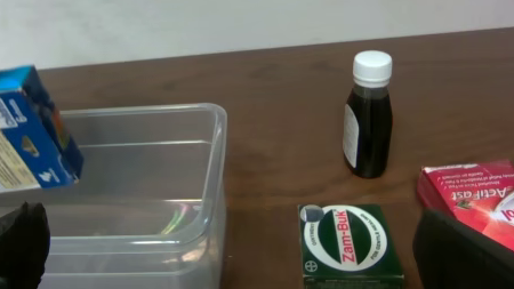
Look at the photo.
Of the green Zam-Buk box at (x=352, y=267) and the container at (x=138, y=219), the object farther from the gripper's fingertips is the container.
In this picture, the bottle is positioned, with respect to the container at (x=138, y=219), to the right.
The red box at (x=481, y=192) is out of line with the gripper, and to fix that it must be moved in the image to the left.
the on-screen vertical direction for getting the bottle to the green Zam-Buk box at (x=352, y=267) is down
Considering only the image's vertical axis, the way the red box at (x=481, y=192) lies from the green Zam-Buk box at (x=352, y=267) is up.
